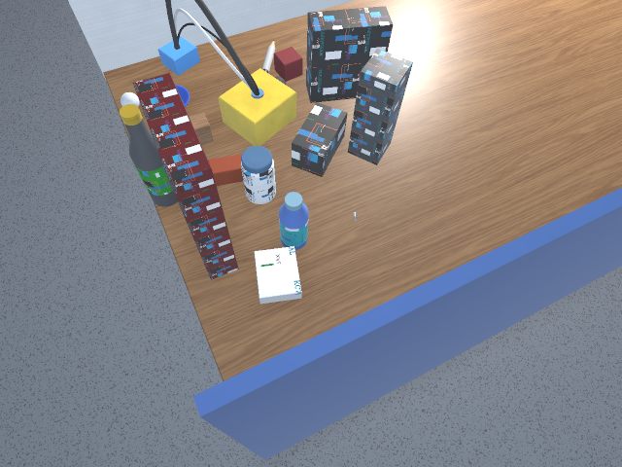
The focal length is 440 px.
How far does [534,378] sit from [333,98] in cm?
107.0

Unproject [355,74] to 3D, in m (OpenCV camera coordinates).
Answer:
(0.098, -0.354, 0.975)

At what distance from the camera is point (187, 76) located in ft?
3.475

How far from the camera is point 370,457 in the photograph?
125.8 cm

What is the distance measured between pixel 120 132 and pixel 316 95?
3.775 ft

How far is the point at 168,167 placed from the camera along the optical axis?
0.548 m

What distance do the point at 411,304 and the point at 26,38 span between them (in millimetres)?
2415

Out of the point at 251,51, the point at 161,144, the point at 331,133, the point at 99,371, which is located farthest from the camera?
the point at 99,371

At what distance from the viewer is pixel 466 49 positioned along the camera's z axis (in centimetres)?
113.9

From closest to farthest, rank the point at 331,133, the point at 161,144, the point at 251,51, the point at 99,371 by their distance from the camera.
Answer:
1. the point at 161,144
2. the point at 331,133
3. the point at 251,51
4. the point at 99,371

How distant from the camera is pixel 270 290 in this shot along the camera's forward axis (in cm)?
76.3

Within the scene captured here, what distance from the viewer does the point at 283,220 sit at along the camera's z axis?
0.756 metres

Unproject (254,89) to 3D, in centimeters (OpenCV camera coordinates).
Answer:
(-11.5, -28.9, 88.3)

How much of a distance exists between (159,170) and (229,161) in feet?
0.485

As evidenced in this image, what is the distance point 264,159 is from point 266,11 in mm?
751

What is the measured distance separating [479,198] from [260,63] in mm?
616

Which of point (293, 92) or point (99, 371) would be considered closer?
point (293, 92)

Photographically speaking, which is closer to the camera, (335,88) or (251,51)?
(335,88)

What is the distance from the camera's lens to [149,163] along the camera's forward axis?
0.759 meters

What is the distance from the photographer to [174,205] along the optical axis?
877 millimetres

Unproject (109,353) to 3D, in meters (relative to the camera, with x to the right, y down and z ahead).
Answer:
(-0.635, 0.378, 1.380)

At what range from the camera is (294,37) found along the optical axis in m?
1.142

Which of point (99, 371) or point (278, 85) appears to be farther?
point (99, 371)
